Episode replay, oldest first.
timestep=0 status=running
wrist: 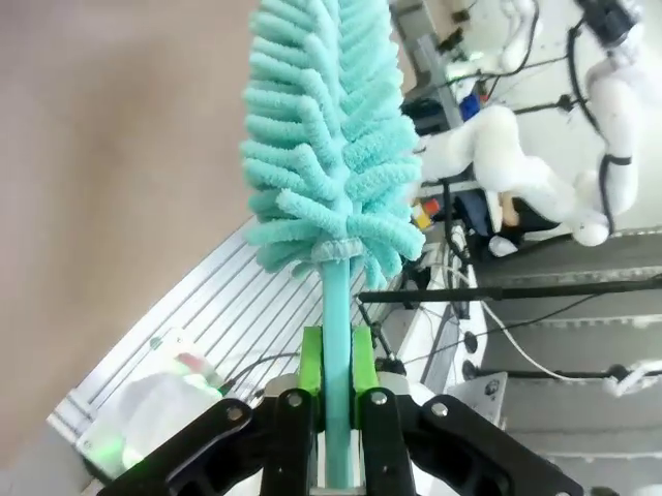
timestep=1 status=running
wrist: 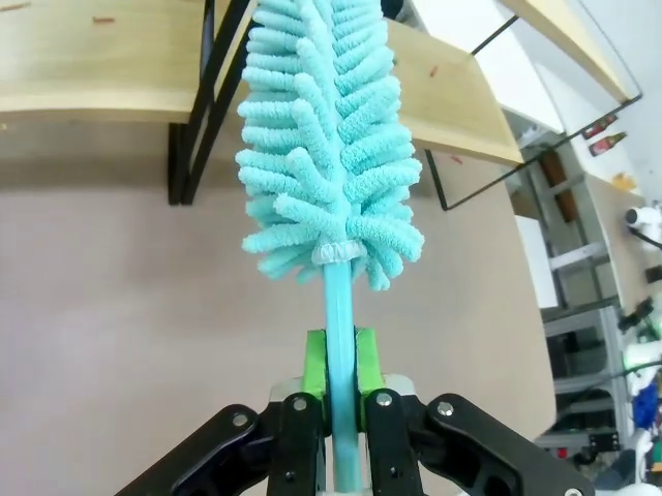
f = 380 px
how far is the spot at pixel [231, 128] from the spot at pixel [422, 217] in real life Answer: Roughly 0.30 meters.
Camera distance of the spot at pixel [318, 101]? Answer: Its depth is about 0.12 meters.
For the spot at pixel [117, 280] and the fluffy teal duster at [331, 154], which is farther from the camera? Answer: The spot at pixel [117, 280] is more distant.
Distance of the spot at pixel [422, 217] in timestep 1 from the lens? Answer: Close to 0.55 meters.
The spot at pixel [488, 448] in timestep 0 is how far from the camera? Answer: Looks like 0.09 meters.
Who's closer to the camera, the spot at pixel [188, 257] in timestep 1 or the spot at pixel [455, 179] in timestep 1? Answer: Should be the spot at pixel [188, 257] in timestep 1.
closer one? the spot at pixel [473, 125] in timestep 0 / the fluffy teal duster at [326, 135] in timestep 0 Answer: The fluffy teal duster at [326, 135] in timestep 0, it seems.
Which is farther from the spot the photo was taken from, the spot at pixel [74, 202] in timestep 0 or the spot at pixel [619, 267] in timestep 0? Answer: My answer is the spot at pixel [619, 267] in timestep 0.
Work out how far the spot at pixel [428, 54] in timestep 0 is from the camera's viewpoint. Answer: Maybe 1.68 meters.
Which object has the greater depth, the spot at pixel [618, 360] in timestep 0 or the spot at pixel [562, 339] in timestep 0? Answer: The spot at pixel [562, 339] in timestep 0 is further away.
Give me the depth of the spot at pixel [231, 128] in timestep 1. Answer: Depth: 0.44 meters.
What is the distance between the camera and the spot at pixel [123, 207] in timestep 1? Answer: Looks like 0.35 meters.
